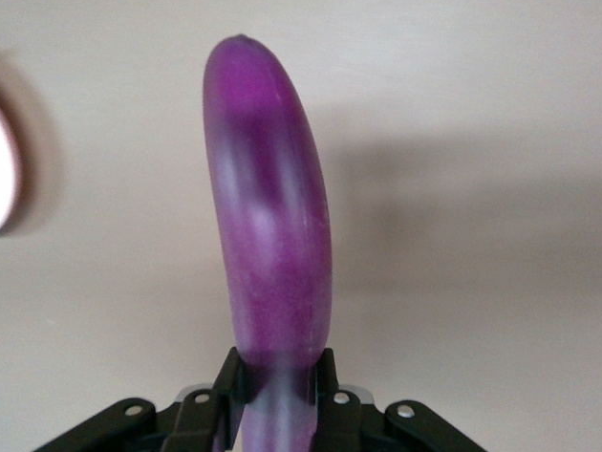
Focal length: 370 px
Q1. Work out how far the spot at pixel (15, 22) is from the camera's viewpoint. Tell me briefly.
A1. About 32.6 cm from the camera.

Q2. Work out how far the spot at pixel (394, 71) is from the camera's viewpoint. Tell me briefly.
A2. About 28.3 cm from the camera.

Q3. Work out how far the spot at pixel (247, 294) is from the camera's viewpoint. Tell me briefly.
A3. About 12.1 cm from the camera.

Q4. Work out how far the spot at pixel (44, 201) is from the camera's viewpoint. Tell me briefly.
A4. About 38.1 cm from the camera.

Q5. Work out how far the spot at pixel (403, 175) is from the camera's viewpoint. Tell me briefly.
A5. About 30.7 cm from the camera.

Q6. Work out how far the spot at pixel (108, 362) is from the camera's viewpoint. Tell me briefly.
A6. About 43.9 cm from the camera.

Q7. How far back from the lens is the spot at pixel (584, 111)? Answer in a sentence.
A7. The camera is 26.8 cm from the spot at pixel (584, 111).

